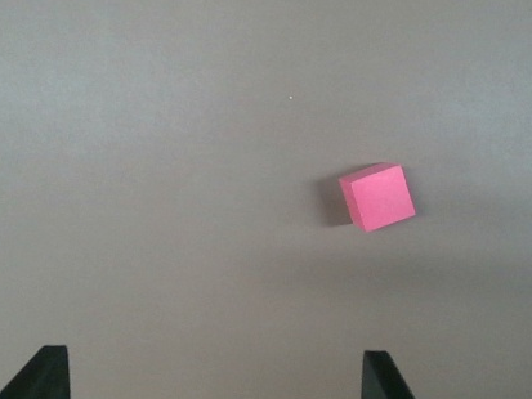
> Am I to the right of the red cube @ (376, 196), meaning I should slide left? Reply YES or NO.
NO
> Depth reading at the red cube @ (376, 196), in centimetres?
54.9 cm
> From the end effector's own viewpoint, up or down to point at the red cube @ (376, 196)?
up
